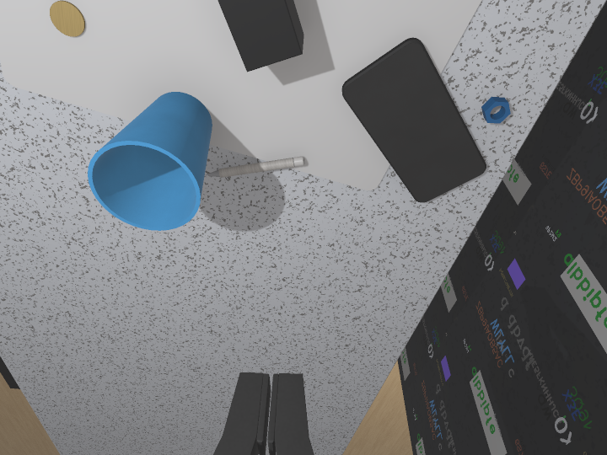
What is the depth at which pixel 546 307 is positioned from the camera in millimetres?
694

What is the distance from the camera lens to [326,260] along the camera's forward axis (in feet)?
1.590

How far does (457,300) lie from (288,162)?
2.542ft

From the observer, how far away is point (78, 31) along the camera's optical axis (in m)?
0.318

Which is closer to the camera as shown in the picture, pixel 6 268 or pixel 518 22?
pixel 518 22

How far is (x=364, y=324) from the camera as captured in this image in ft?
1.858

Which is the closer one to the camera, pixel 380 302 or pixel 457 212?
pixel 457 212

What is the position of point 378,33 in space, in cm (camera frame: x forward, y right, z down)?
(31.6, 5.8, -15.0)

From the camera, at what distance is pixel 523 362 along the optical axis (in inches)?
28.83

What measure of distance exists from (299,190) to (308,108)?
91 mm

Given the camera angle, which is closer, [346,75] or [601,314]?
[346,75]

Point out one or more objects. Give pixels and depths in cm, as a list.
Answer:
- coin (67, 18): 31.2 cm
- pen (258, 167): 38.9 cm
- box (264, 30): 27.3 cm
- phone (414, 121): 35.5 cm
- cup (149, 173): 34.5 cm
- nut (500, 114): 35.3 cm

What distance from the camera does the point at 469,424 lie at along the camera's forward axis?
0.881m

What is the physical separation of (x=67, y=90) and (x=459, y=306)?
0.918 m

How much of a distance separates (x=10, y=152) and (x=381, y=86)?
355 mm

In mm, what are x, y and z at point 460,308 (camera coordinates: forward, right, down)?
(986, 379, 196)

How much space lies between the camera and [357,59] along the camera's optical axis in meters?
0.329

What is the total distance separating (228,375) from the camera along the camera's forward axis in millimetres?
665
